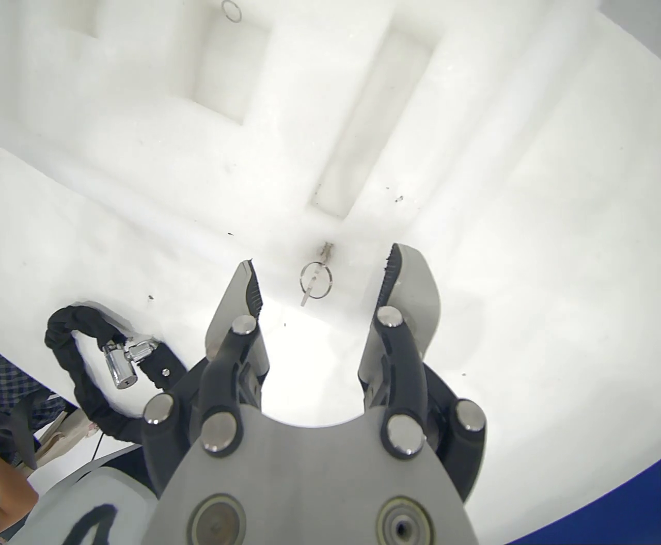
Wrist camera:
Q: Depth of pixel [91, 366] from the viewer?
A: 291 millimetres
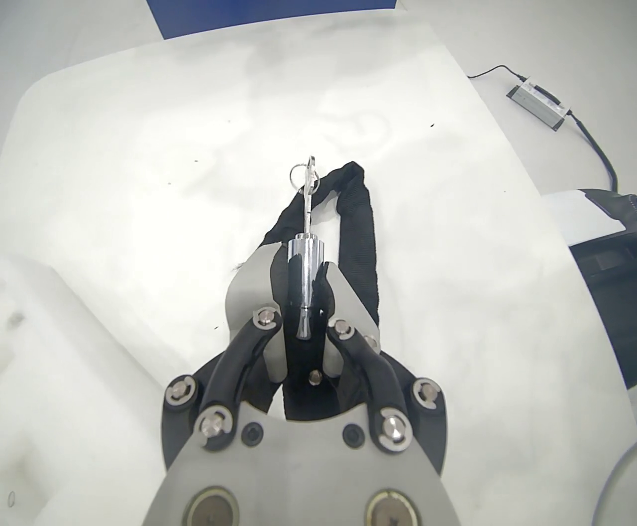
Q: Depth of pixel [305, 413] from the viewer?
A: 108 millimetres
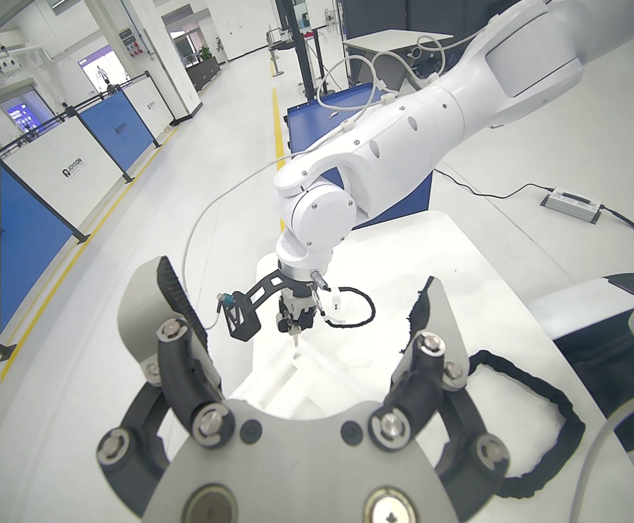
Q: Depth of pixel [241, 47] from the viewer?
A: 5745 millimetres
